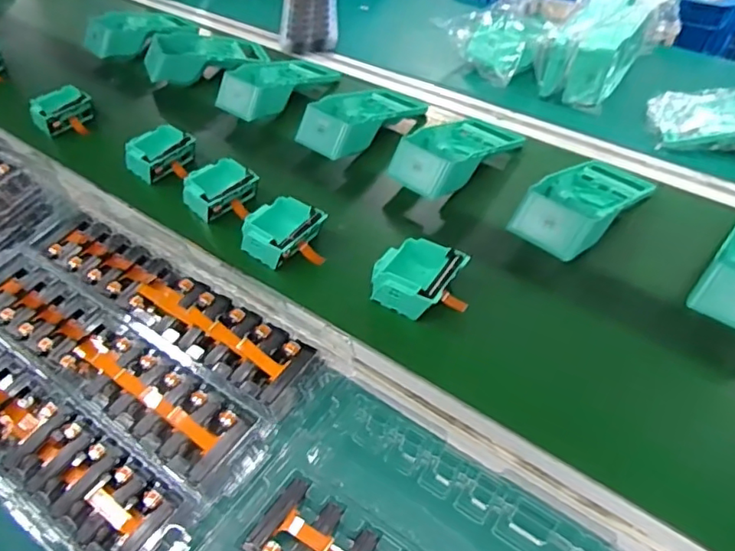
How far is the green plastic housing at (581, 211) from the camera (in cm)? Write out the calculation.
Opposite edges: (507, 229), (656, 186)
Actual size ≈ 16.9 cm
Apparent size = √((656 - 507)² + (229 - 186)²) = 155 px
Focal length ≈ 550 px
Depth = focal length × actual size / apparent size = 550 × 16.9 / 155 = 60.0 cm
